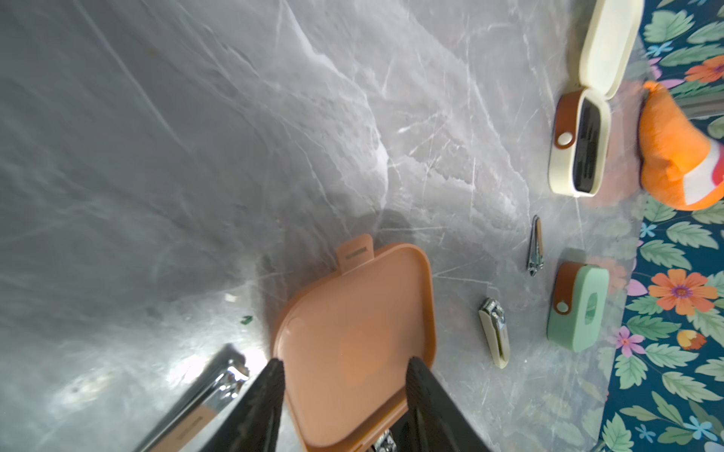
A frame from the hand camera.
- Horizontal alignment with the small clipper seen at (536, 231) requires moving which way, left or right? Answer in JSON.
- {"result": "right"}
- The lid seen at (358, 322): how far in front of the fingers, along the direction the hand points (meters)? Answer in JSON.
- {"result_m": 0.051}
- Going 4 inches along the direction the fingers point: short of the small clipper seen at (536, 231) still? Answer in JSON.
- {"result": true}
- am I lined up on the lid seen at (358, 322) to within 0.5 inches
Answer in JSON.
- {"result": false}
